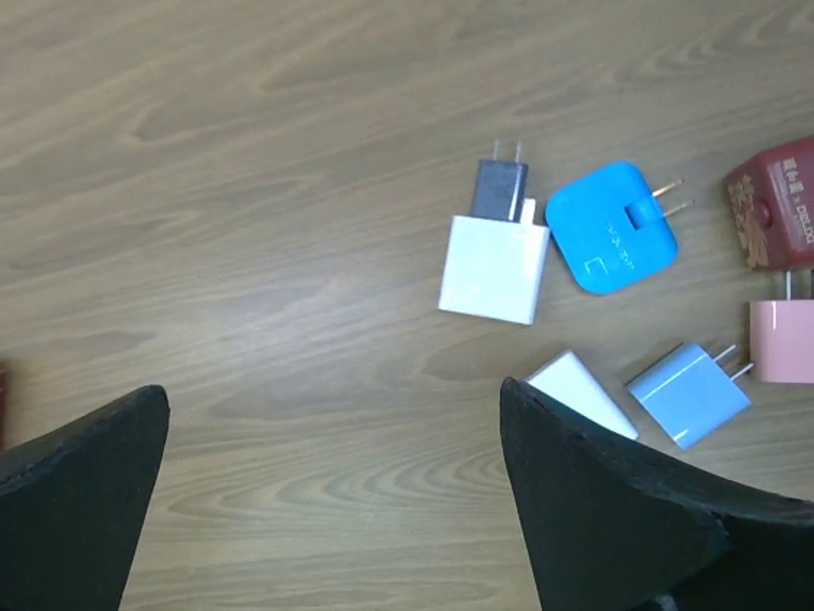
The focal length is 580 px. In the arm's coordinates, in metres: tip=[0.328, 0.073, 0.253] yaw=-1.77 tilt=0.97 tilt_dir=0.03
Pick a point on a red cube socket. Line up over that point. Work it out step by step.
Red cube socket: pixel (771, 189)
Spot straight below the gripper: (456, 369)
Offset right in the image ≈ 0.154 m
Offset up in the image ≈ 0.084 m
Image right, in the arm's axes = (cos(yaw), sin(yaw)) = (cos(-1.77), sin(-1.77)) = (-0.198, -0.980)
Image up, in the arm's axes = (-sin(yaw), cos(yaw)) = (0.980, -0.198)
Move = offset right × image right + offset up × image up = 0.154 × (-0.198, -0.980) + 0.084 × (0.980, -0.198) = (0.052, -0.168) m
Target = tip + move = (0.328, 0.073) + (0.052, -0.168) = (0.380, -0.095) m
Distance to move = √(0.052² + (-0.168)²) = 0.176 m
Lined up before the move (within 0.02 m)? 0.176 ≥ 0.02, so no
